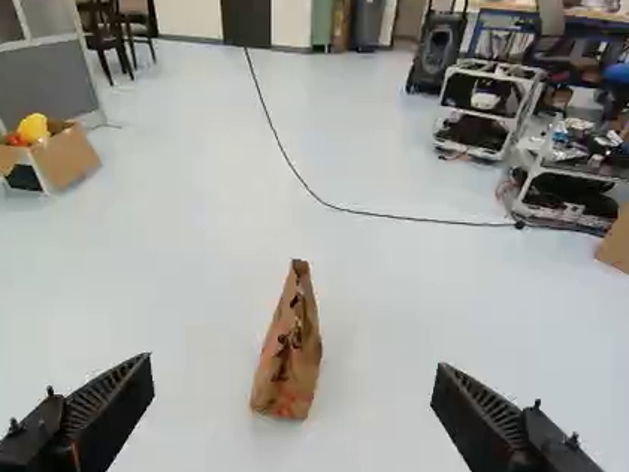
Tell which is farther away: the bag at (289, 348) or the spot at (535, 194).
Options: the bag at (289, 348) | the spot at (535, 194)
the spot at (535, 194)
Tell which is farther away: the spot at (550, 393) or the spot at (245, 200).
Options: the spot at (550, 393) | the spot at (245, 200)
the spot at (245, 200)
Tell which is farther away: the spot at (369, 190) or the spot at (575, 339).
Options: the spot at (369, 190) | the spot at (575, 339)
the spot at (369, 190)
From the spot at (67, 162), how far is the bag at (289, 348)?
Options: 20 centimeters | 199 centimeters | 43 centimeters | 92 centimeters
199 centimeters
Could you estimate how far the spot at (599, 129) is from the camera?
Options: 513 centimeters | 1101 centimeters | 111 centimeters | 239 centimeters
239 centimeters
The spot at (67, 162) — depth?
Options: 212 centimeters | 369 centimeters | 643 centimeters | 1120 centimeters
212 centimeters
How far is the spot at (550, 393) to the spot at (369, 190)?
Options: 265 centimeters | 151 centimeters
151 centimeters
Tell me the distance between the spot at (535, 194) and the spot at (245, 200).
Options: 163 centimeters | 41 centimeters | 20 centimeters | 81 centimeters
163 centimeters
